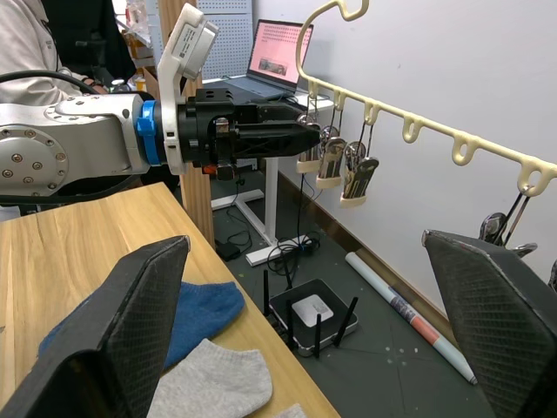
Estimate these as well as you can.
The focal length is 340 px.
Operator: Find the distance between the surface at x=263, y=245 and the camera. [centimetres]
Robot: 149.3 cm
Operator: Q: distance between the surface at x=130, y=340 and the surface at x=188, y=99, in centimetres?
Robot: 22.9 cm
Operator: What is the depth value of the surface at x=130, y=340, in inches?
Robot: 2.6 in
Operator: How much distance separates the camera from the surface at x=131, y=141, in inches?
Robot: 9.8 in
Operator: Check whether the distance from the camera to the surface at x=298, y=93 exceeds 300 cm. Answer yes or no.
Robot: No
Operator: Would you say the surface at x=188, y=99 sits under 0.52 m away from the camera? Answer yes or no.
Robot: Yes
